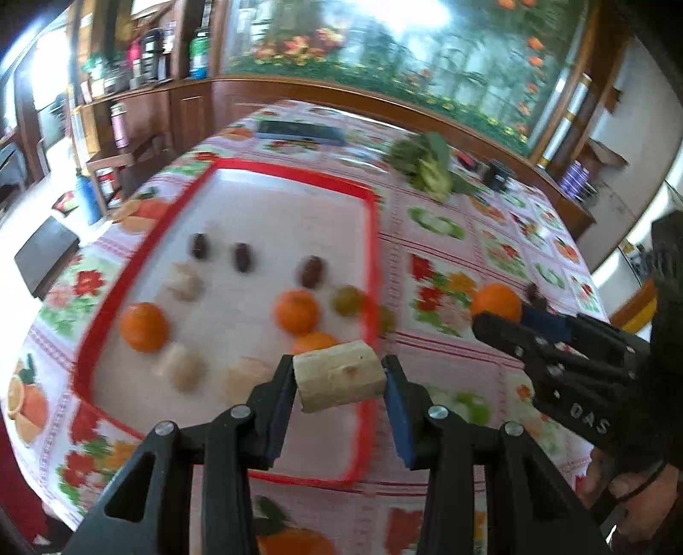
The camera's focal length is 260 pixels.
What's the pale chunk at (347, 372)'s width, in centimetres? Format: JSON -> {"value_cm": 3.5}
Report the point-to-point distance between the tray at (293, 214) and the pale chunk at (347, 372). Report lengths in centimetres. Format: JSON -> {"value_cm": 21.4}
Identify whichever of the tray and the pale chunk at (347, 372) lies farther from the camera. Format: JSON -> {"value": "tray"}
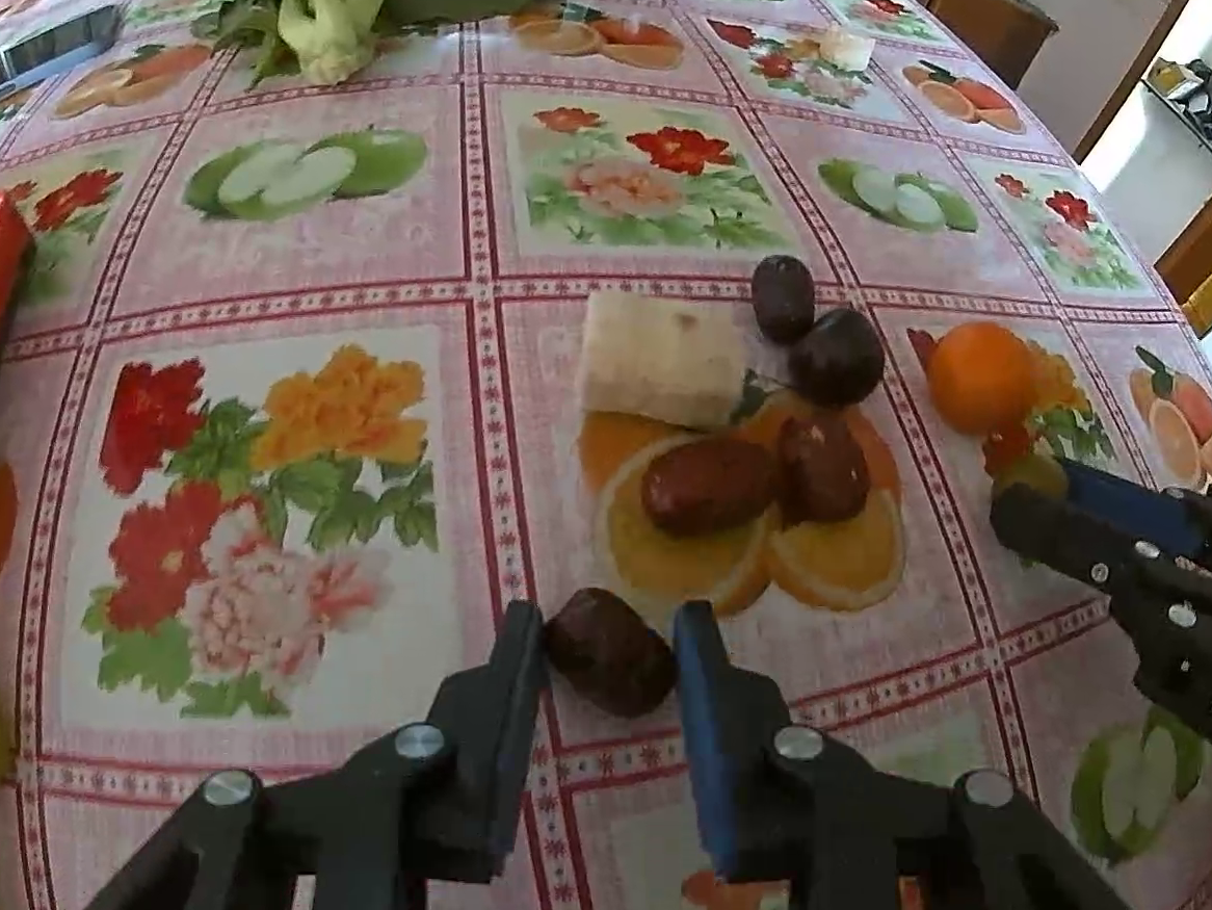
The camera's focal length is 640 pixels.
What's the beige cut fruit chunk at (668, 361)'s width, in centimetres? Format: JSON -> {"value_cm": 3.7}
